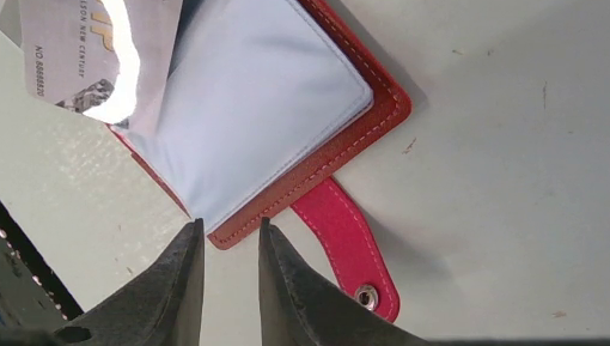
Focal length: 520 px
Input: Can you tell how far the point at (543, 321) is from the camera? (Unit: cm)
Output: About 18.8 cm.
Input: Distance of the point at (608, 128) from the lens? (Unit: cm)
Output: Its depth is about 15.6 cm.
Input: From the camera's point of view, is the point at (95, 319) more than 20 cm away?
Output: Nope.
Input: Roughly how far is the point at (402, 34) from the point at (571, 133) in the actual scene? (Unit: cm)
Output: Around 5.6 cm.
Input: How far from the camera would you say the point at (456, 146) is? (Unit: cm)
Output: I'd estimate 17.1 cm.
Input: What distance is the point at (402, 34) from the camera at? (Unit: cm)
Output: That's 16.1 cm.
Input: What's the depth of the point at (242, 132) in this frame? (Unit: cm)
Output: Roughly 18.2 cm from the viewpoint.
